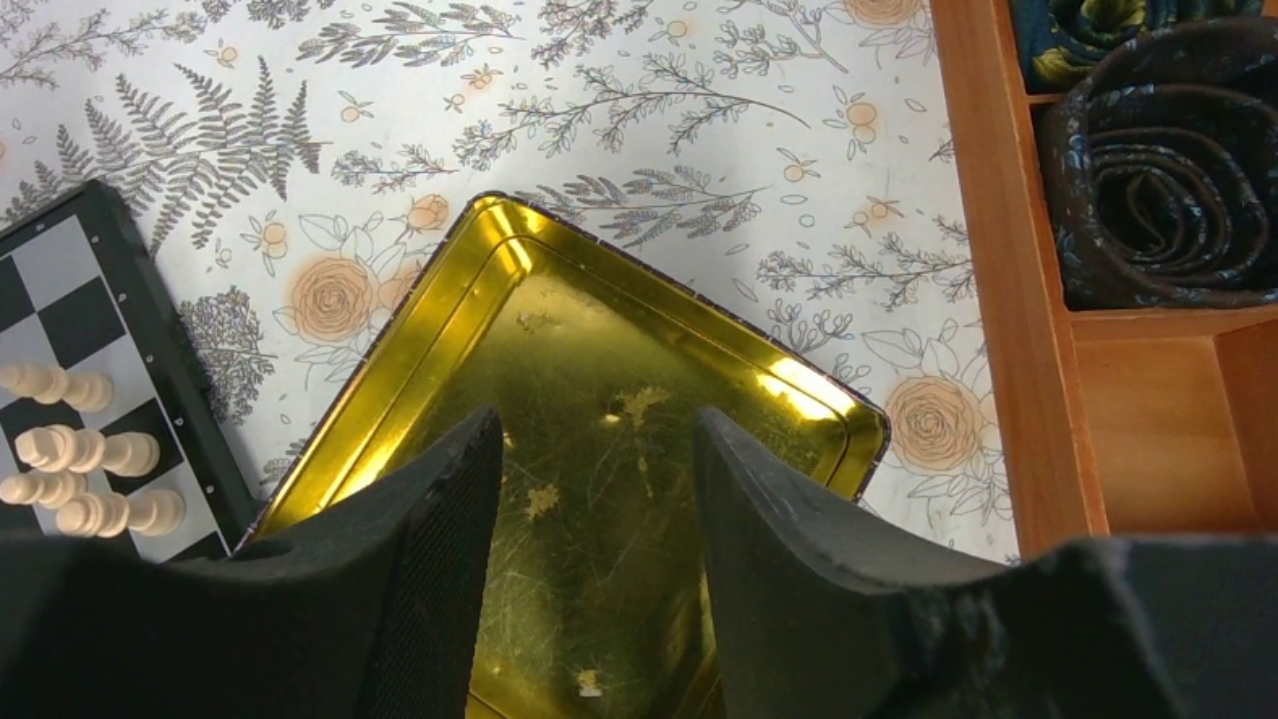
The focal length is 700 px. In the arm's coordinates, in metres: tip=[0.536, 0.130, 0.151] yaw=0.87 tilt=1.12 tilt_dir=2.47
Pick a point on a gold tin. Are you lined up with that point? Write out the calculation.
Gold tin: pixel (396, 366)
Where the gripper would land if lowered straight down: (625, 464)
Gap right in the image: about -0.085 m
Gap up in the image: about 0.036 m
Image right, in the arm's axes = (cos(yaw), sin(yaw)) = (cos(0.87), sin(0.87)) = (0.645, 0.764)
Image up, in the arm's axes = (-sin(yaw), cos(yaw)) = (-0.764, 0.645)
Move = gap right * image right + gap up * image up = -0.085 * (0.645, 0.764) + 0.036 * (-0.764, 0.645) = (-0.082, -0.042) m
New position = tip + move = (0.536, 0.130) + (-0.082, -0.042) = (0.454, 0.088) m
Distance to move = sqrt((-0.082)^2 + (-0.042)^2) = 0.092 m
Lined up (within 0.02 m)? 0.092 >= 0.02, so no
